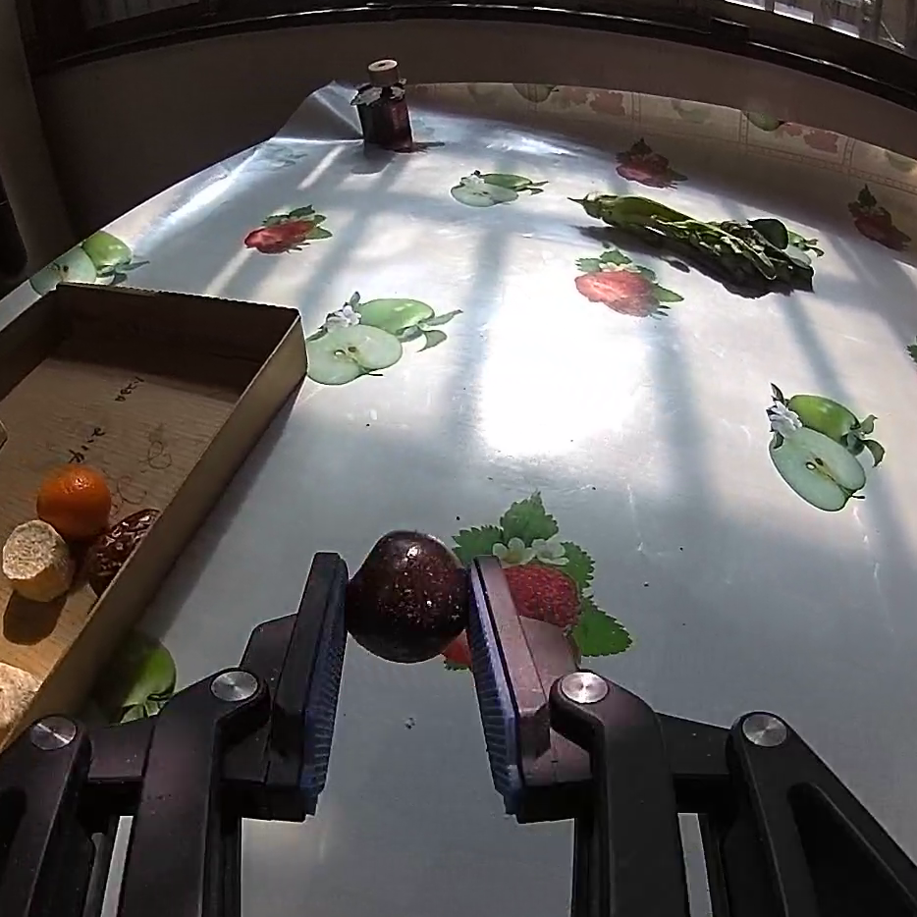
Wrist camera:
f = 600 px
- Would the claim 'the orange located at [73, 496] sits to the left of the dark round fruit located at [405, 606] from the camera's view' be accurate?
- Yes.
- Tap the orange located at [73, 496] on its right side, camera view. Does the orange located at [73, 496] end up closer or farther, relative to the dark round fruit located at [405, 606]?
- Farther.
